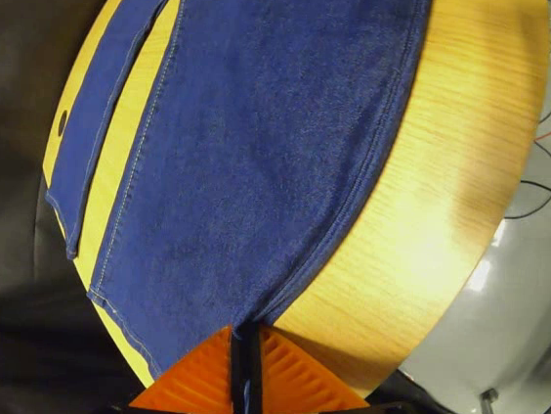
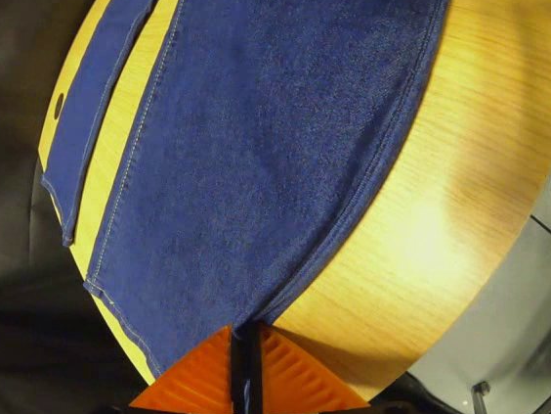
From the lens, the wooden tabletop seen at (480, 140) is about 8.4 centimetres away.
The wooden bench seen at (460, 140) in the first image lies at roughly 8.9 centimetres from the camera.
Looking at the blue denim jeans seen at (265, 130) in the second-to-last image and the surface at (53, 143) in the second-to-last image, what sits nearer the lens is the blue denim jeans seen at (265, 130) in the second-to-last image.
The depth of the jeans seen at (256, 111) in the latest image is 14.1 centimetres.
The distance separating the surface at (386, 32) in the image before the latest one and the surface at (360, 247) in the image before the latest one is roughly 9.7 centimetres.
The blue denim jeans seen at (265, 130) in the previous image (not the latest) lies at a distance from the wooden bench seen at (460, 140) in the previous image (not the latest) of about 8.5 centimetres.
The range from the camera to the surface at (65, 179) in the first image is 35.5 centimetres.
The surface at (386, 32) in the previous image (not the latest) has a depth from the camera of 10.1 centimetres.
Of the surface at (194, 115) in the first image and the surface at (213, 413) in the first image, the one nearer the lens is the surface at (213, 413) in the first image.
